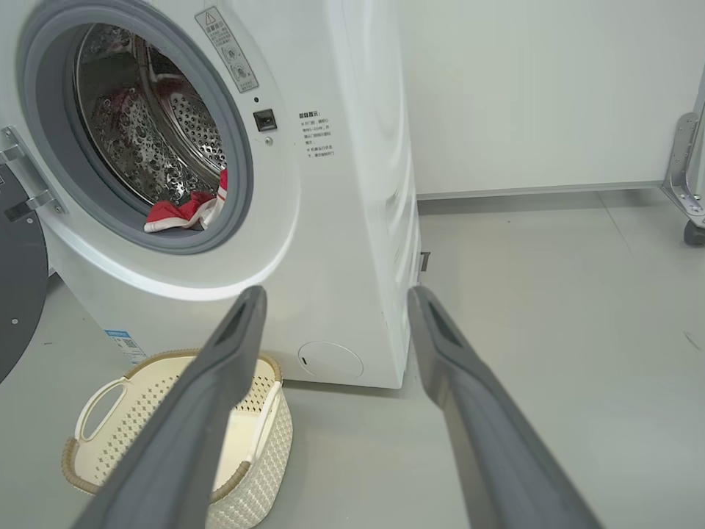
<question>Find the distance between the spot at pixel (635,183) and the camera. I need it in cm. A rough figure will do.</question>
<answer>approx. 93 cm</answer>
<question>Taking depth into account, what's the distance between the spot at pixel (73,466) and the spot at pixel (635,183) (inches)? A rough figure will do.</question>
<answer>approx. 49 in</answer>
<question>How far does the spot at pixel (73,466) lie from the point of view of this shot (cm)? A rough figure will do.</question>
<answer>approx. 42 cm</answer>
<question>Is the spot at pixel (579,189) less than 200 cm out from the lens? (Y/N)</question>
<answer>Y</answer>
